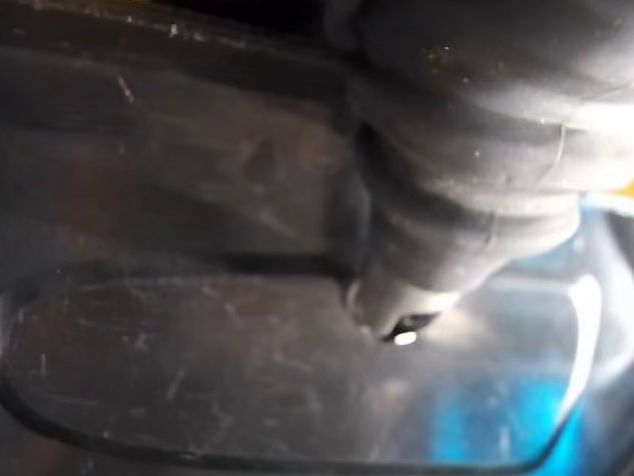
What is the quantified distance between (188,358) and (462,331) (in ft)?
0.32

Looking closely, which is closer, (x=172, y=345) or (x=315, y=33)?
(x=315, y=33)

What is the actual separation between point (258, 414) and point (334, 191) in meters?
0.08

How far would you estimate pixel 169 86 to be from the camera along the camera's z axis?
3.75 inches

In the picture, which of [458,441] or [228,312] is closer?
[228,312]

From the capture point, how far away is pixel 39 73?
89mm

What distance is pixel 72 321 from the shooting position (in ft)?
0.34

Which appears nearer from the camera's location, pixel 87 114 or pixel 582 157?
pixel 582 157

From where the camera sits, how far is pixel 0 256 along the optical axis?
3.83 inches

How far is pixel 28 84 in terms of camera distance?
0.09 meters

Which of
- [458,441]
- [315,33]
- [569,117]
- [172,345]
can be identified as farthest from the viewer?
[458,441]

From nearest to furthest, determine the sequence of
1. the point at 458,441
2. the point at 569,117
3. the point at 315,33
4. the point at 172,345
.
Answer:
the point at 569,117, the point at 315,33, the point at 172,345, the point at 458,441

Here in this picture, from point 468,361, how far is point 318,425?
0.06m

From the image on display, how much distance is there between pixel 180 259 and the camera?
0.347 feet

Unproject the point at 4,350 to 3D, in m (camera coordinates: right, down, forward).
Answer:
(-0.096, 0.035, 0.101)

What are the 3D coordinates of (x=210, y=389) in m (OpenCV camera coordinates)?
(-0.036, 0.051, 0.111)

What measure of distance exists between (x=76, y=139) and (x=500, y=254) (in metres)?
0.12

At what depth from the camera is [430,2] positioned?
0.06 m

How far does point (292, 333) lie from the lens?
4.41 inches

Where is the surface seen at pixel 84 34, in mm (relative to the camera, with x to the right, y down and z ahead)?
(-60, -53, 87)

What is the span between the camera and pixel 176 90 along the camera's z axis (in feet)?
0.31

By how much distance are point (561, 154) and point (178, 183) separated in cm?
9.7

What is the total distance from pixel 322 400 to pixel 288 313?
0.112ft
